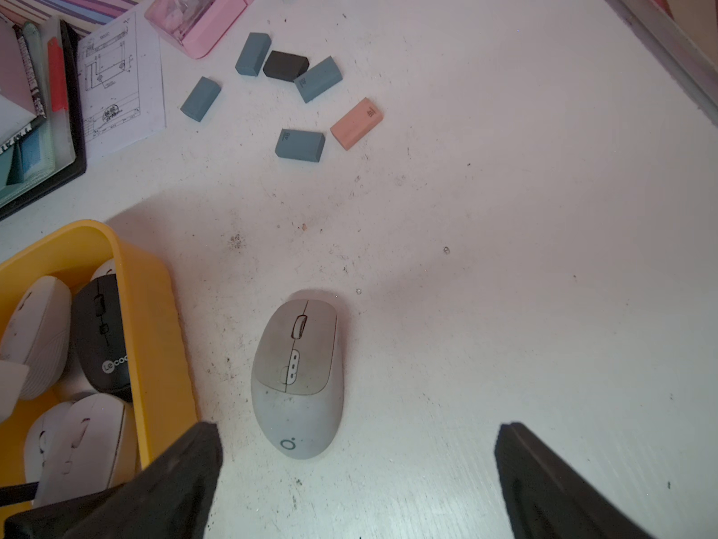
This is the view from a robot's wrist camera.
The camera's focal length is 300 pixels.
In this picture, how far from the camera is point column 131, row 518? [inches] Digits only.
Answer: 2.5
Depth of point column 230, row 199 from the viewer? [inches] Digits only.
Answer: 12.2
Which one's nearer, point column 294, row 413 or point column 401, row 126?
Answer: point column 294, row 413
